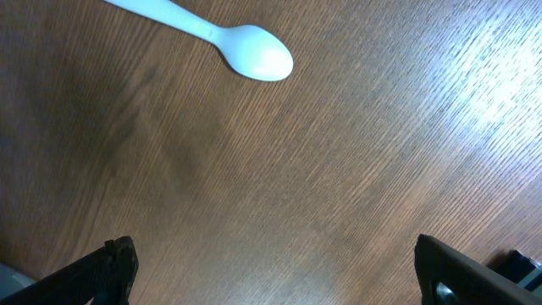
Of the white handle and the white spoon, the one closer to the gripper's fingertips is the white spoon.
